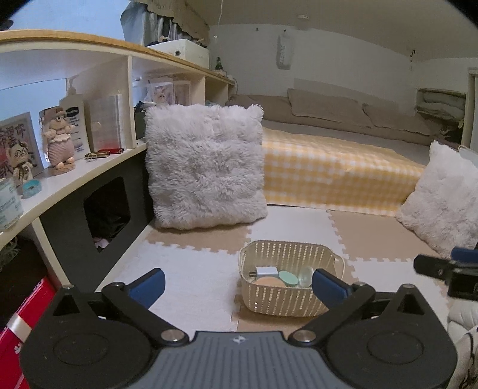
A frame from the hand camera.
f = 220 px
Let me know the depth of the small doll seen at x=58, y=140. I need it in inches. 12.9 in
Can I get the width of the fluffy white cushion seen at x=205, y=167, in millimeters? 346 mm
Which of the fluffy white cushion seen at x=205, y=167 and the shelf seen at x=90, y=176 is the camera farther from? the fluffy white cushion
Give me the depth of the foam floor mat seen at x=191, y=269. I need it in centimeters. 51.6 cm
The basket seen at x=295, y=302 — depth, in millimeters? 369 mm
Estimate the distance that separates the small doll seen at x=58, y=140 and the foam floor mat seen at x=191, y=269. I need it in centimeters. 42.9 cm
